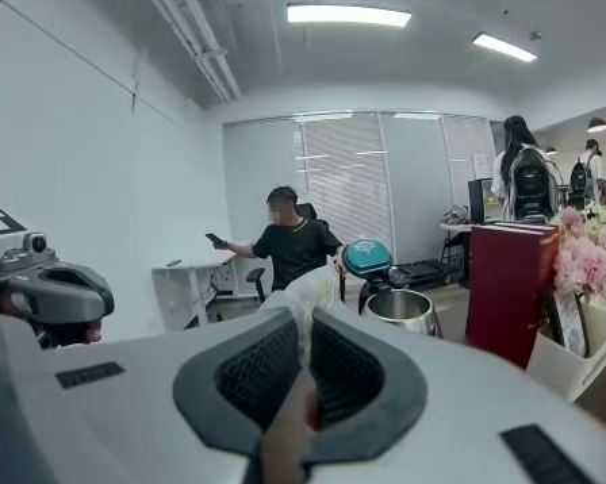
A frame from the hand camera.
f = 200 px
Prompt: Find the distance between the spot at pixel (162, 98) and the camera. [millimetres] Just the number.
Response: 1466

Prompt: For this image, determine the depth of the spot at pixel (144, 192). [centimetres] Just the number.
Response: 138.6

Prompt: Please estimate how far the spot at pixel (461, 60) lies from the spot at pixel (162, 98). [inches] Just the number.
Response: 178.9

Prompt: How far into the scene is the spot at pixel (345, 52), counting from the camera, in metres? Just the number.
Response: 2.201

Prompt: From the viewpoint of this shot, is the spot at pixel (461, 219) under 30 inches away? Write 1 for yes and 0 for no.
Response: 0

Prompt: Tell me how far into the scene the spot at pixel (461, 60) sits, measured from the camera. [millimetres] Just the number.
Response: 2099

